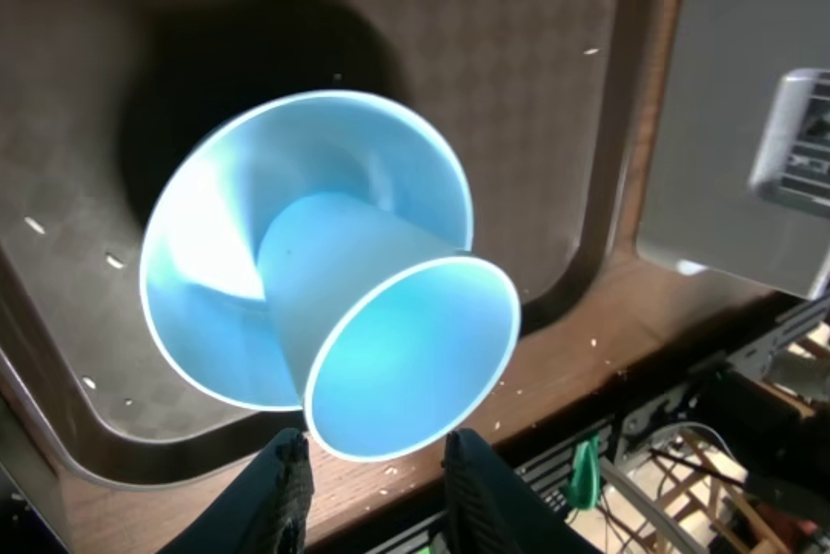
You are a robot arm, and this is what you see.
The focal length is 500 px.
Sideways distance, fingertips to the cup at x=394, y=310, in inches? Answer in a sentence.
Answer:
In the left-right direction, the cup at x=394, y=310 is displaced from the claw by 0.4 inches right.
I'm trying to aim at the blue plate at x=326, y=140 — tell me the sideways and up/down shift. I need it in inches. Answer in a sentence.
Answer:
The planar move that aligns the end effector with the blue plate is 0.7 inches left and 1.4 inches up.
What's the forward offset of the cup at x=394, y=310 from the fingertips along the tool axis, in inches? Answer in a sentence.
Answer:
The approach depth from the fingertips to the cup at x=394, y=310 is about 4.0 inches.
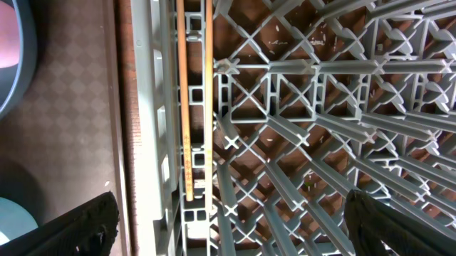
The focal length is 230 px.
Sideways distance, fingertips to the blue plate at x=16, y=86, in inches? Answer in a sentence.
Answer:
In the left-right direction, the blue plate is displaced from the claw by 6.4 inches left.
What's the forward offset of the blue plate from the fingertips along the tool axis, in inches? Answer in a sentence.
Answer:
The approach depth from the fingertips to the blue plate is about 4.0 inches.
